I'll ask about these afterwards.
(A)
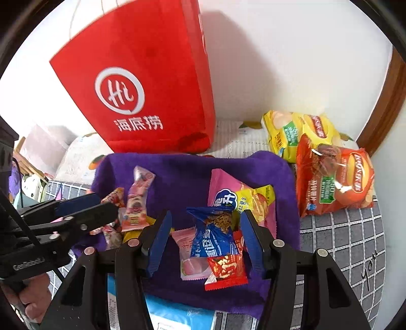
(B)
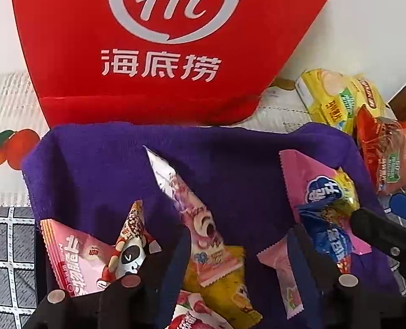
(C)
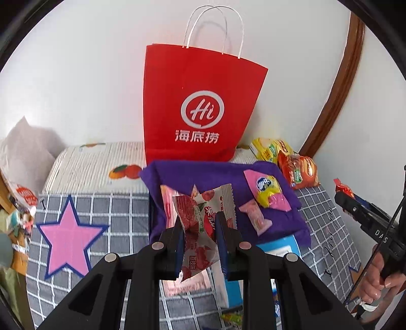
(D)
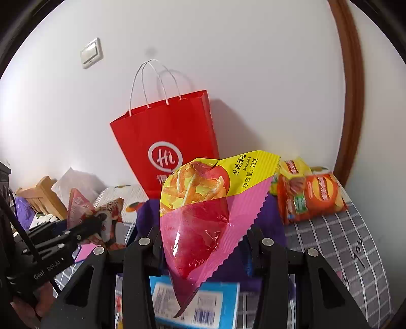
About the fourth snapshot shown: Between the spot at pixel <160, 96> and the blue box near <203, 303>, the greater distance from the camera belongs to the spot at pixel <160, 96>.
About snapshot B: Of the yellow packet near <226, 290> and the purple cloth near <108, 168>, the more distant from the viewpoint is the purple cloth.
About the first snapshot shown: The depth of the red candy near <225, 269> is 15.4 centimetres.
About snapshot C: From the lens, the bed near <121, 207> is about 27.2 centimetres away.
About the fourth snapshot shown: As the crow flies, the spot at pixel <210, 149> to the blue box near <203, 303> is 29.4 centimetres.
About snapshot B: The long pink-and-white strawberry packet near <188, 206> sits 18.6 centimetres from the camera.
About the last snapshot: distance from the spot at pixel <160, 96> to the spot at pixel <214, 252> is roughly 41.7 centimetres
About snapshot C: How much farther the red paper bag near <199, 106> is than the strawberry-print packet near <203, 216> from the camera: 15.1 centimetres.
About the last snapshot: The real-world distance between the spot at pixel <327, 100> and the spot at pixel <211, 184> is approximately 50.5 centimetres.
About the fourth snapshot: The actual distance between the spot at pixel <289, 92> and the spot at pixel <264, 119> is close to 11.4 centimetres.
